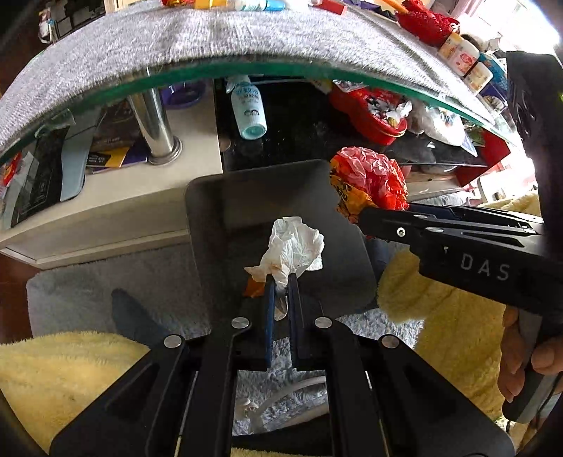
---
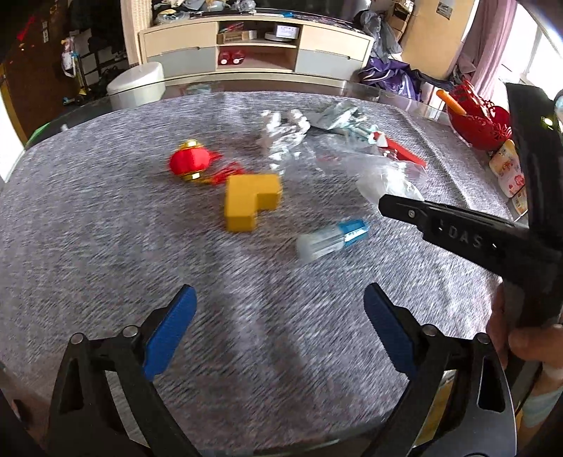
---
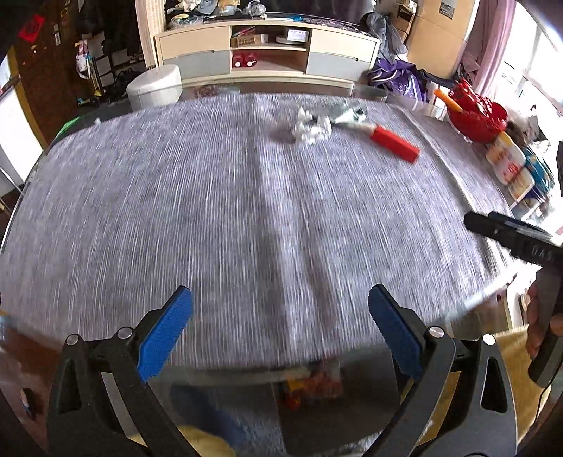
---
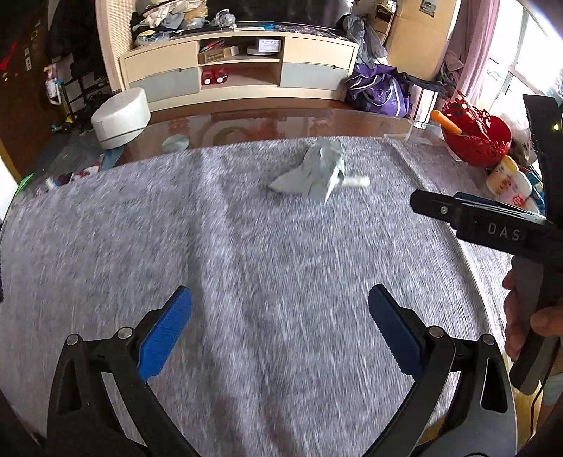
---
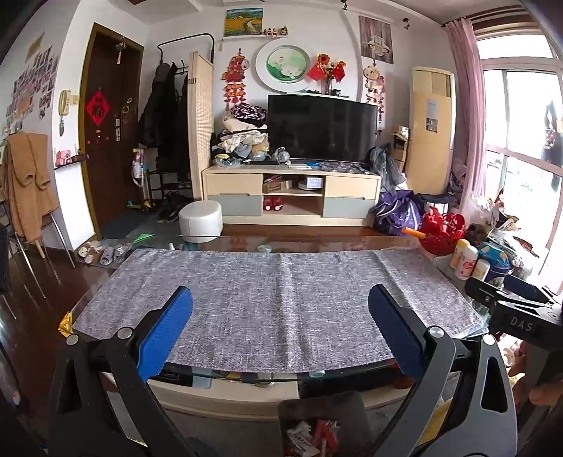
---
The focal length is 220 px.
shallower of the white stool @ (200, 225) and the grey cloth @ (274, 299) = the grey cloth
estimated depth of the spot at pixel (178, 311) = 94 millimeters
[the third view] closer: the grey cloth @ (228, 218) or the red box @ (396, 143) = the grey cloth
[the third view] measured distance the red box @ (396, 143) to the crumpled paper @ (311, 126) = 133 millimeters
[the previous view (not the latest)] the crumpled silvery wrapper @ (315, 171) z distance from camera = 235 millimeters
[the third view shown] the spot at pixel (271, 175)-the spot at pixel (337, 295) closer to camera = the spot at pixel (337, 295)
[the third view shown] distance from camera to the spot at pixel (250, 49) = 1133 millimeters
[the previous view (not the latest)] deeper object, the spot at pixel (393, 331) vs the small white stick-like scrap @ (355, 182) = the small white stick-like scrap @ (355, 182)
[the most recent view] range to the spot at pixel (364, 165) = 1978 millimeters
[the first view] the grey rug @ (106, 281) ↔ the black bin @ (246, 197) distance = 408 millimeters
